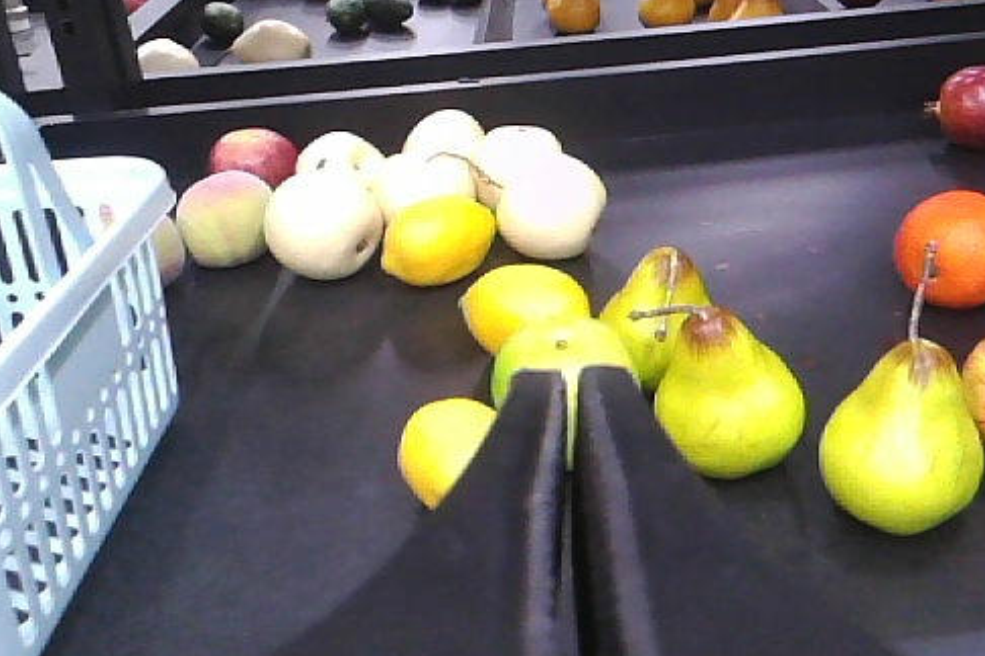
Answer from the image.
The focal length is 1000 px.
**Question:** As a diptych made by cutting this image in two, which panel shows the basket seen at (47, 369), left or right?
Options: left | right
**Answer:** left

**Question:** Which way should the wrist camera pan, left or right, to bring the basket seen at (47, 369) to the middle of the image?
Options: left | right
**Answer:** left

